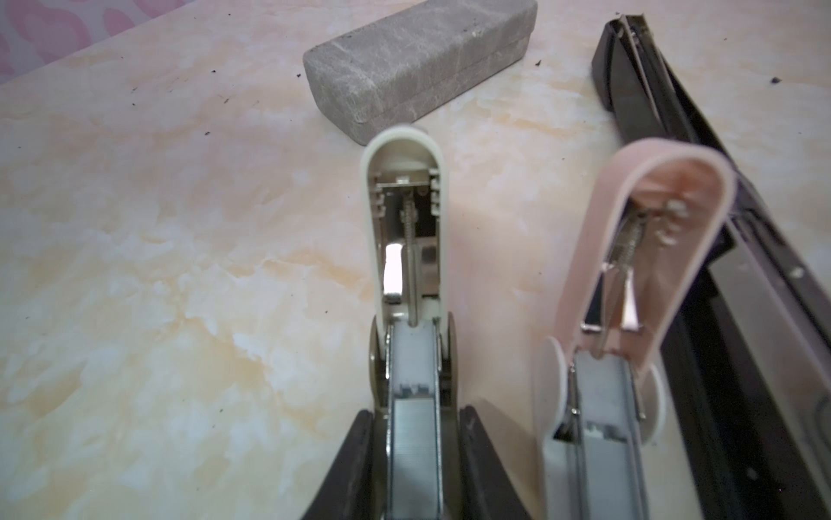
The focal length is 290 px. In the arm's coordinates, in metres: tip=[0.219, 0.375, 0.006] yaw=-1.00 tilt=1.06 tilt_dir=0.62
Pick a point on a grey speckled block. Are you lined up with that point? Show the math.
Grey speckled block: pixel (396, 67)
Going straight down, the gripper lands at: (410, 426)
Gap right in the image ≈ -0.005 m
Gap up in the image ≈ 0.165 m
Image right, in the arm's axes = (cos(yaw), sin(yaw)) = (cos(-1.00), sin(-1.00)) = (0.540, -0.841)
Image up, in the arm's axes = (-sin(yaw), cos(yaw)) = (0.841, 0.540)
Move = gap right · image right + gap up · image up = -0.005 · (0.540, -0.841) + 0.165 · (0.841, 0.540) = (0.136, 0.093) m
Goal = tip + move = (0.219, 0.375) + (0.136, 0.093) = (0.355, 0.468) m
Length of the move = √(0.136² + 0.093²) = 0.165 m
Lined up (within 0.02 m)? 0.165 ≥ 0.02, so no
